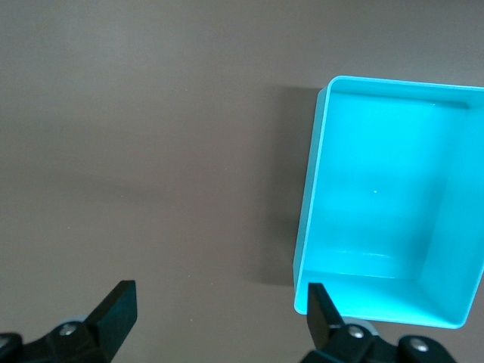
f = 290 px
Query: Please find the distance between the turquoise bin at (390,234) and the gripper's fingertips. (Unit: metres) Leave out the unit.
Result: 0.404
